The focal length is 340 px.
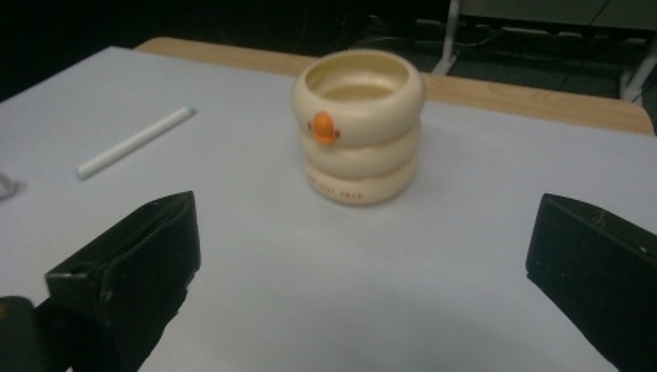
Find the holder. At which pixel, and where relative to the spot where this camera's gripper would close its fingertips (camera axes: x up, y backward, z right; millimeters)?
(358,129), offset (47, -115, 12)

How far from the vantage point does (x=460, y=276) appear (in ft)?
0.786

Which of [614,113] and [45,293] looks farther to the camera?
[614,113]

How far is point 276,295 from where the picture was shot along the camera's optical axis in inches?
9.55

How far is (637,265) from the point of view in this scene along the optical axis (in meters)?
0.063

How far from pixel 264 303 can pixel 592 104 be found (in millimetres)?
428

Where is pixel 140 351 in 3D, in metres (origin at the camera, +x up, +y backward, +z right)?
(-0.032, -0.065, -0.037)

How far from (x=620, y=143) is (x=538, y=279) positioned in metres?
0.328

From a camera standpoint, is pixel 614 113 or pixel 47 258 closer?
pixel 47 258

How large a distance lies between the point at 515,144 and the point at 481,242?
5.04 inches

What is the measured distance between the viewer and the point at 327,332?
221mm

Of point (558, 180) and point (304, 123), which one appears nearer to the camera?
point (304, 123)

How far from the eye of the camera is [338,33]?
179.9 cm

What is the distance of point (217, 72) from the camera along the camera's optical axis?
492 mm

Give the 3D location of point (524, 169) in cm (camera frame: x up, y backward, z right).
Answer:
(1.6, -30.4, 18.0)

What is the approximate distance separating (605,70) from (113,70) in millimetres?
1924

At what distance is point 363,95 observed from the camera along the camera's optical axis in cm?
29.2

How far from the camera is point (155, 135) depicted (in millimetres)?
392
